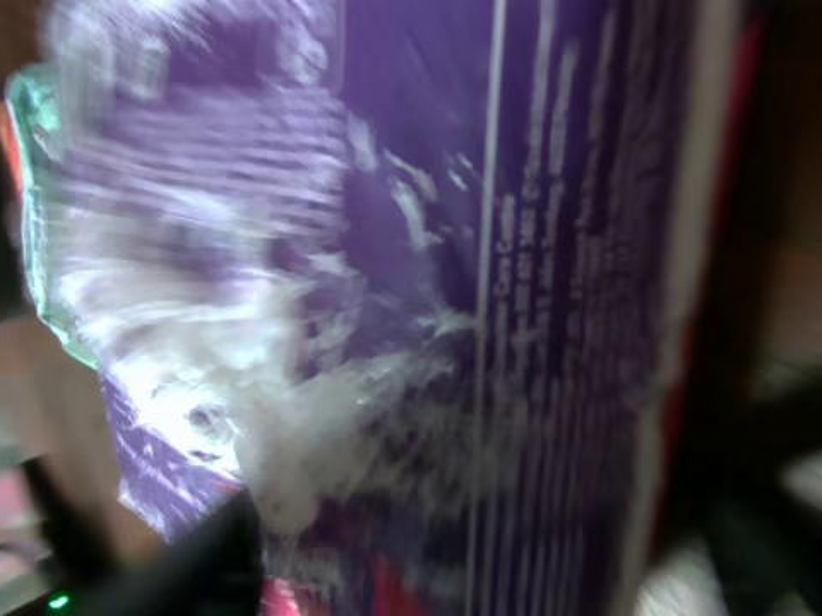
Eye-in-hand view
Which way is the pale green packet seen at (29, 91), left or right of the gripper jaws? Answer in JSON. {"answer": "left"}
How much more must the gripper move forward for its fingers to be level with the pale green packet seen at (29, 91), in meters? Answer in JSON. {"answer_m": 0.083}
